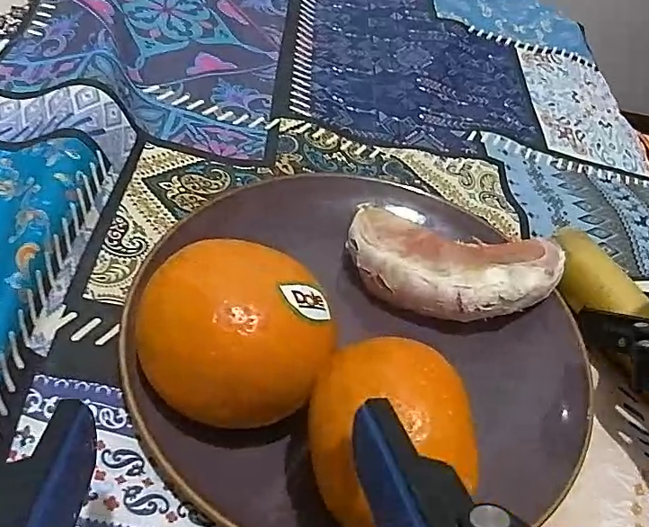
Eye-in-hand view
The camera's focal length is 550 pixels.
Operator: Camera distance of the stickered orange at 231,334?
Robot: 15.7 cm
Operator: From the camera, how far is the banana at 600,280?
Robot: 26.4 cm
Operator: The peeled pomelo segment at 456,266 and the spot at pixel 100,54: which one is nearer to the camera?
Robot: the peeled pomelo segment at 456,266
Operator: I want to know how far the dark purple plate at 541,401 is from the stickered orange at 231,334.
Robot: 13.8 cm
